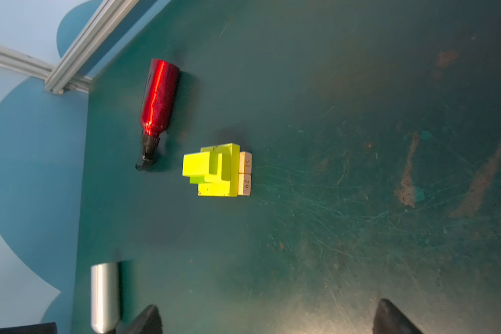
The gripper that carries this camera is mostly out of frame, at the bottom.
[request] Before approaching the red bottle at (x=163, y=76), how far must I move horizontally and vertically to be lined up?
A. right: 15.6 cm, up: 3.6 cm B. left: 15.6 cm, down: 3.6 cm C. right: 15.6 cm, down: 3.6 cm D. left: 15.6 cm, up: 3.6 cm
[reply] D.
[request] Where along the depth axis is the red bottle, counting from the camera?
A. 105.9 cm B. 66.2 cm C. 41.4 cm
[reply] C.
